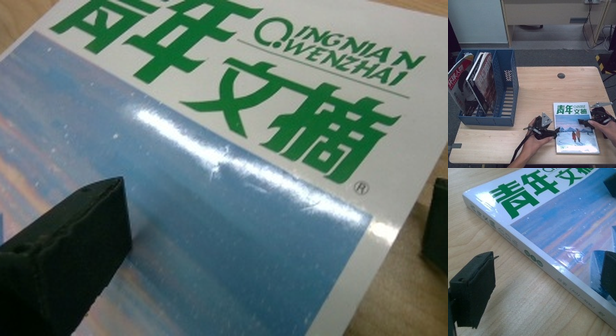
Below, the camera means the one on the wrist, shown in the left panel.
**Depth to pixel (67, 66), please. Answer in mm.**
145

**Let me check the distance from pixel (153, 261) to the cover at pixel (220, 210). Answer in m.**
0.026

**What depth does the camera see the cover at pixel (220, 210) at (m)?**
0.101

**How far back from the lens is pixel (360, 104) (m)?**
0.105

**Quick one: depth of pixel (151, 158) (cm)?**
11.5

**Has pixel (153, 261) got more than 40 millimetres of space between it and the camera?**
Yes.

